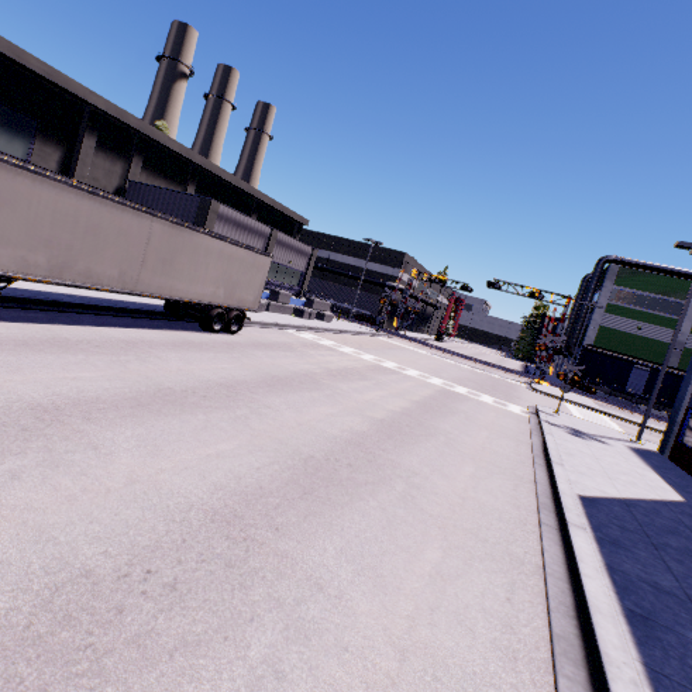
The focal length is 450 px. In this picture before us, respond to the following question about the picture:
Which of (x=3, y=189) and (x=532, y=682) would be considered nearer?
(x=532, y=682)

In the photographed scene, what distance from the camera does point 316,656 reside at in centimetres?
420

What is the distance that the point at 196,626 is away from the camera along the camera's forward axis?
402 centimetres

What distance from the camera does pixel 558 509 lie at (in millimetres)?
10227

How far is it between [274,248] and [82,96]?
16871mm

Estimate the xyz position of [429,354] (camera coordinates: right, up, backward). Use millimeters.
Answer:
(7853, -680, -44821)

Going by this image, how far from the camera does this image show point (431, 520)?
780 cm

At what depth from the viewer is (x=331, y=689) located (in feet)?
12.9

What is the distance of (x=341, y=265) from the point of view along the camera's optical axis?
65.6m

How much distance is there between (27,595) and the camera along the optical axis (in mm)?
3686

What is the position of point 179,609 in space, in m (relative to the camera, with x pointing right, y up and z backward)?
(-1.53, -2.39, -4.13)

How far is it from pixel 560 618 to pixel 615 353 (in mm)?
51025

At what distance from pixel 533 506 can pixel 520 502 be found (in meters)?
0.27

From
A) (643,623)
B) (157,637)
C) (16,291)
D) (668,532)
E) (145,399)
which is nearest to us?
(157,637)

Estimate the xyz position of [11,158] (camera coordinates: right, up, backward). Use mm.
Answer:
(-7721, 4331, -9524)

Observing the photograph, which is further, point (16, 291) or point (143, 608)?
point (16, 291)

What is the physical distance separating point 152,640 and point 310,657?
54.3 inches

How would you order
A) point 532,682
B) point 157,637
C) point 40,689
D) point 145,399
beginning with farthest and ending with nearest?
point 145,399, point 532,682, point 157,637, point 40,689

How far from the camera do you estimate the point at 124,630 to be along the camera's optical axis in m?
3.72

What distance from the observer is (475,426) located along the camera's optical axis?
16.8 meters

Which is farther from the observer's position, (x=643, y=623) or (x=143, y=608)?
(x=643, y=623)

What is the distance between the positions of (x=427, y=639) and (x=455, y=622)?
588 mm

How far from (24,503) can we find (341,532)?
3923mm
